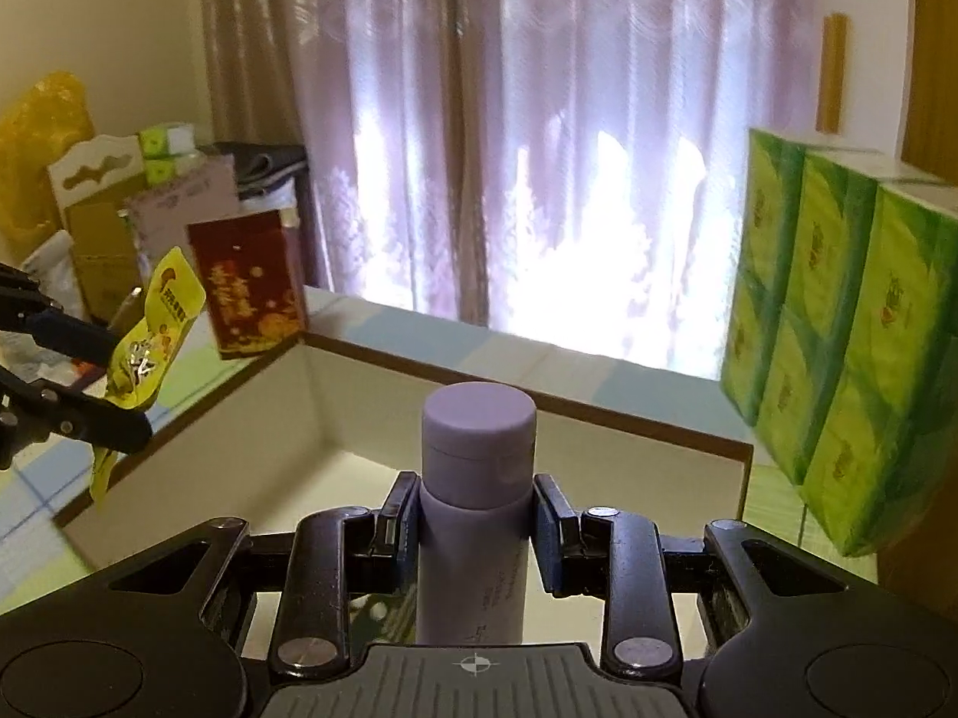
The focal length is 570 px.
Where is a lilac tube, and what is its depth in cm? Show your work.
Location: (477, 429)
Opposite edges: (421, 512), (530, 516)
Apparent size = √((530 - 421)² + (516 - 512)²) = 109 px
True size ≈ 2.3 cm
Distance = focal length · true size / apparent size = 570 · 2.3 / 109 = 12.0 cm
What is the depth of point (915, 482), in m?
0.304
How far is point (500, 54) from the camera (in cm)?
125.6
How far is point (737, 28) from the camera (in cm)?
99.6
